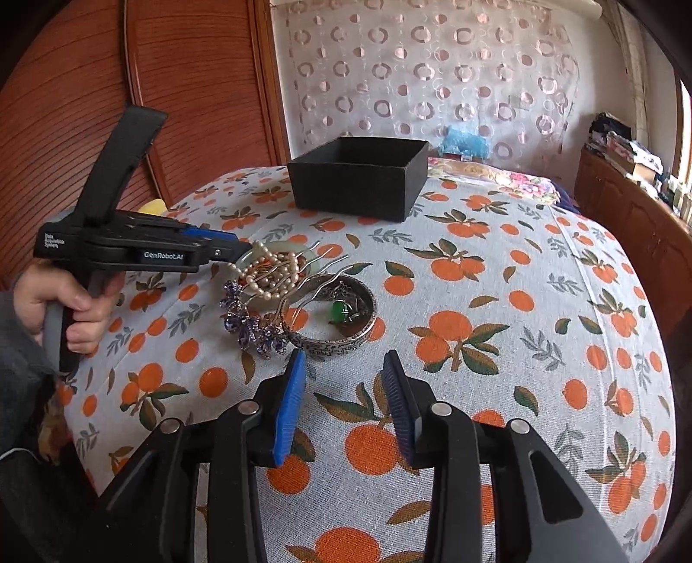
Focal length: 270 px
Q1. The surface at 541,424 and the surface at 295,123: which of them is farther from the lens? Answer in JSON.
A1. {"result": "surface at 295,123"}

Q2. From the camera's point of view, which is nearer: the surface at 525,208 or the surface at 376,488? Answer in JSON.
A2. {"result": "surface at 376,488"}

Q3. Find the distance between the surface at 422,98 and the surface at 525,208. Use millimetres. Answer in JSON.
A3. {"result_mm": 1886}

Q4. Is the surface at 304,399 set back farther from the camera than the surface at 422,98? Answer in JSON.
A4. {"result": false}

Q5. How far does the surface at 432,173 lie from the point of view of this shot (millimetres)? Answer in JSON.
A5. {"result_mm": 1146}

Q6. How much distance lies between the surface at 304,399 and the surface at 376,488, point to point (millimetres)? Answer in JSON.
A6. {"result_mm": 60}

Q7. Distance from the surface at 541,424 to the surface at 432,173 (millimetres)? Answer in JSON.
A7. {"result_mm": 1266}

